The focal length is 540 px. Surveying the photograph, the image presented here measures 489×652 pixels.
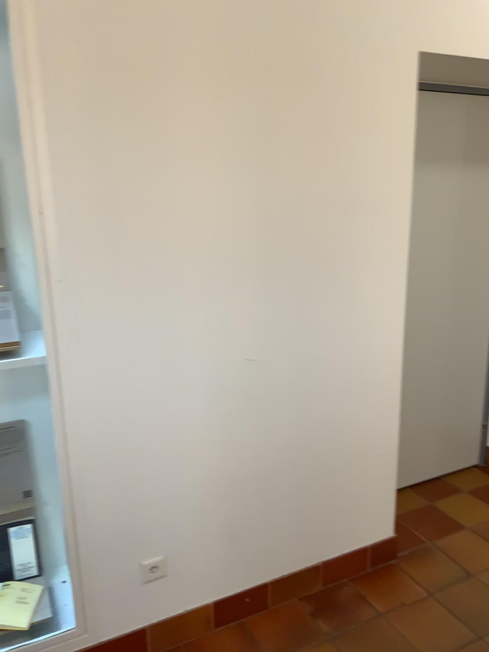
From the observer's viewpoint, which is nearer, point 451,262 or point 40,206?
point 40,206

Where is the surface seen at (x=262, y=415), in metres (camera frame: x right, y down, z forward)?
(0.07, 0.36, 2.00)

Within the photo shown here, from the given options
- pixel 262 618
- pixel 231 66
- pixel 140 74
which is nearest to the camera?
pixel 140 74

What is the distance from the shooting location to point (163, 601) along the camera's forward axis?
1.96 m

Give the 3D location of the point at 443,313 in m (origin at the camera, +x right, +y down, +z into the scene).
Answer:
(1.07, -0.03, 2.90)

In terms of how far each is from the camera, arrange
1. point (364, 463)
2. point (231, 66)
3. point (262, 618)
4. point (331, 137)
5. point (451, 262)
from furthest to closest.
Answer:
point (451, 262), point (364, 463), point (262, 618), point (331, 137), point (231, 66)

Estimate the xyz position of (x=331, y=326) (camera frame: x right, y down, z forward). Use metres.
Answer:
(0.34, 0.03, 2.07)

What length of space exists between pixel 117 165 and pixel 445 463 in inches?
101

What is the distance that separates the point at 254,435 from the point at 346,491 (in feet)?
1.84

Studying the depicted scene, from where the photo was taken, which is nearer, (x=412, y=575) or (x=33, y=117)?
(x=33, y=117)

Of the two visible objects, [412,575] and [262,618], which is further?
[412,575]

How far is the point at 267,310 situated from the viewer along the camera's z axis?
1929 mm

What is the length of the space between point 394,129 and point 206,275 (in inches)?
36.1

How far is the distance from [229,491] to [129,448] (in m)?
0.45

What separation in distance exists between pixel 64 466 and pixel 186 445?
16.1 inches

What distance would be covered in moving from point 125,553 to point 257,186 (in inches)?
52.3

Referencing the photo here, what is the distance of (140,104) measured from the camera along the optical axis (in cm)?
158

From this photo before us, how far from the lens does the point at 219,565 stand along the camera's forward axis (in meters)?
2.06

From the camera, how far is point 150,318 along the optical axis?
173cm

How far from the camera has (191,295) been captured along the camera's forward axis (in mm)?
1780

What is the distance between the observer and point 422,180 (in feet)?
8.91

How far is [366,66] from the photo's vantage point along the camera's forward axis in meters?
1.91

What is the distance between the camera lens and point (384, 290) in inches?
85.0
